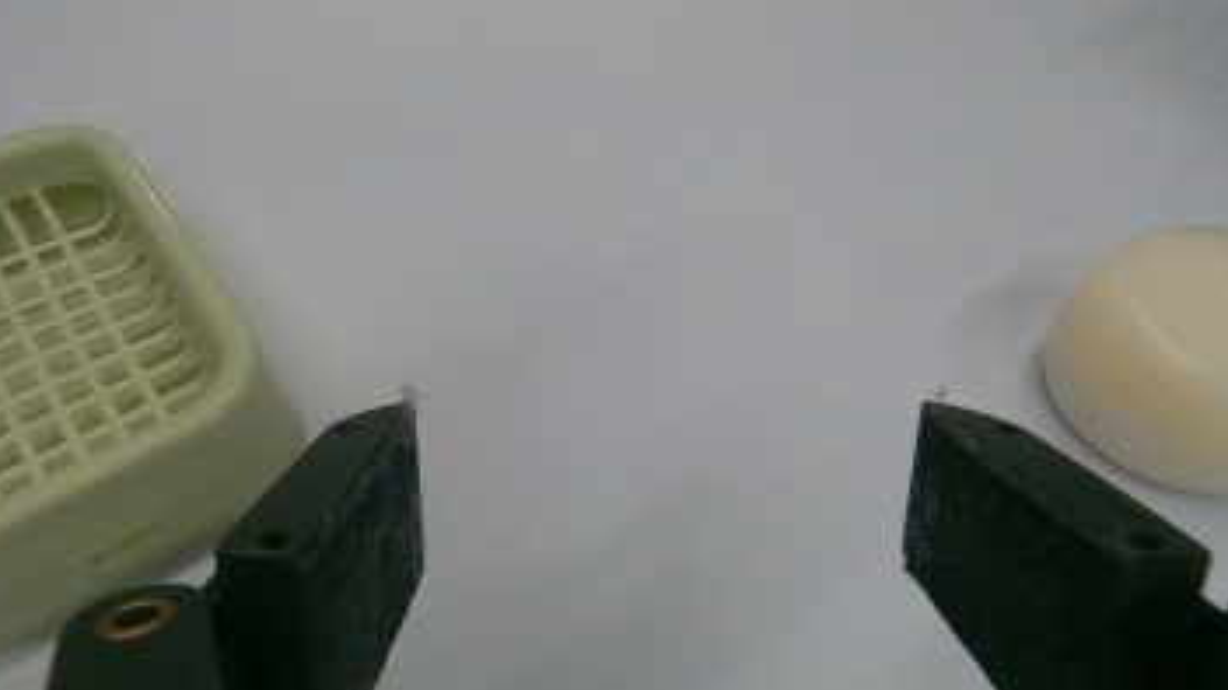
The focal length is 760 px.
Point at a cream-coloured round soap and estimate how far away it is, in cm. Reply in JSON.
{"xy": [1184, 348], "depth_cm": 16.8}
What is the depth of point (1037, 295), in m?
0.223
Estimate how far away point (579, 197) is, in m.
0.242
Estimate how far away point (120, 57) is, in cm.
28.2
